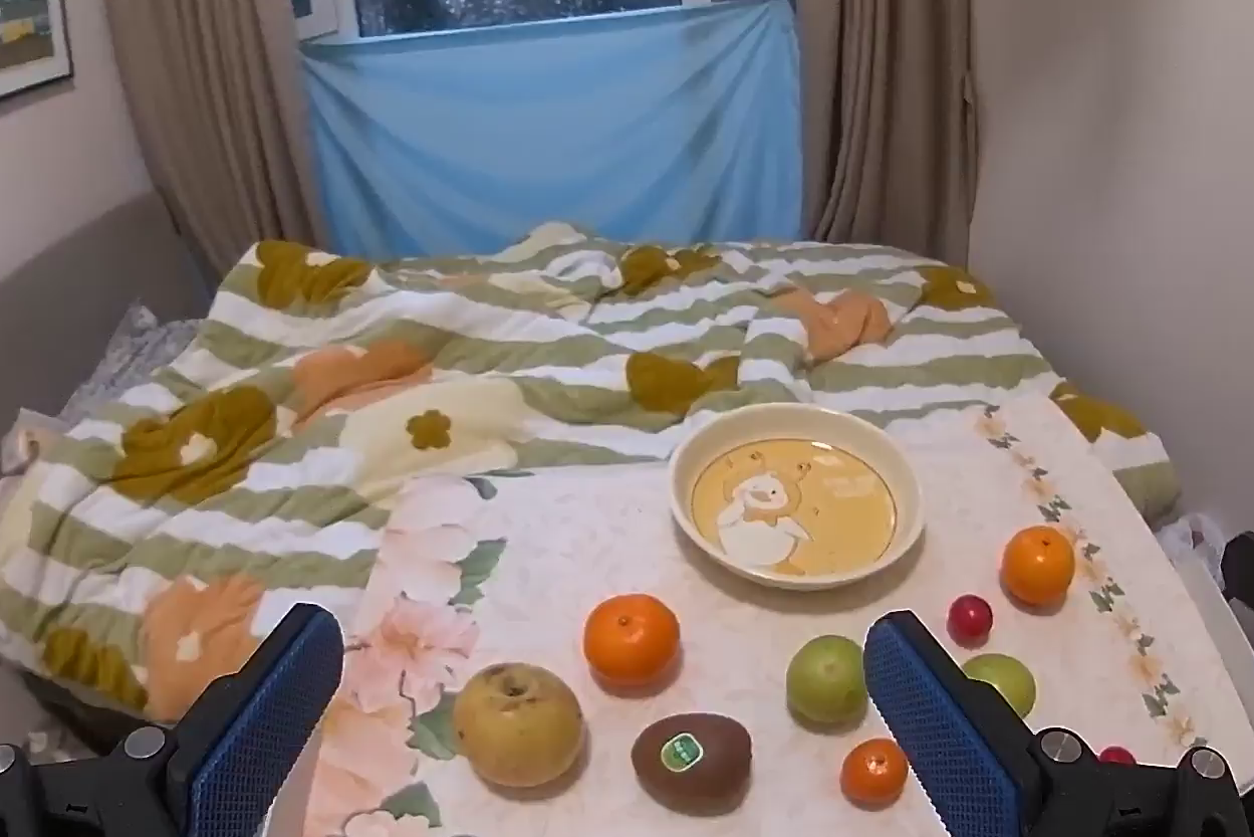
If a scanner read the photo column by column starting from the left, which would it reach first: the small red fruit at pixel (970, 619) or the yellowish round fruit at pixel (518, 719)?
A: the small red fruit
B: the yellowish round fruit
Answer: B: the yellowish round fruit
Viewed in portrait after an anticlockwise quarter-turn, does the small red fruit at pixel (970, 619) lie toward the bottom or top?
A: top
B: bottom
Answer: A: top
